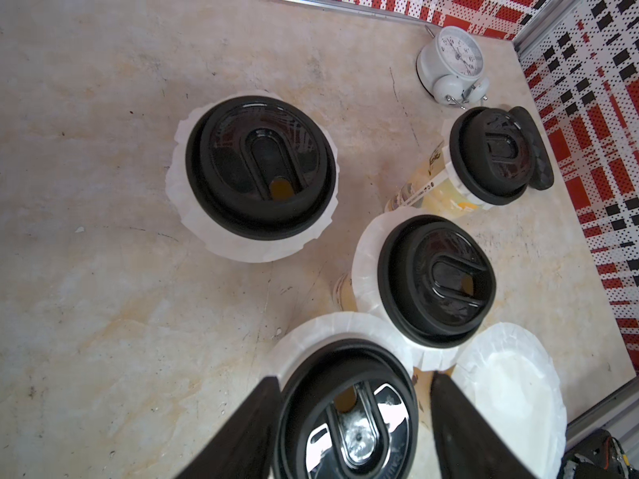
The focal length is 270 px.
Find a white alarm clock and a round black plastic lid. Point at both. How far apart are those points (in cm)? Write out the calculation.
White alarm clock: pixel (450, 60), depth ~ 46.5 cm
Round black plastic lid: pixel (490, 150), depth ~ 23.5 cm
Difference in the image plane ~ 21.9 cm
Depth difference = 46.5 - 23.5 = 23.0 cm
Straight-line distance = sqrt(difference in the image plane**2 + depth difference**2) = sqrt(21.9**2 + 23.0**2) = 31.8 cm
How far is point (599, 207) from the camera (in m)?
0.588
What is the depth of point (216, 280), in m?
0.302
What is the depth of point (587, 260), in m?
0.536
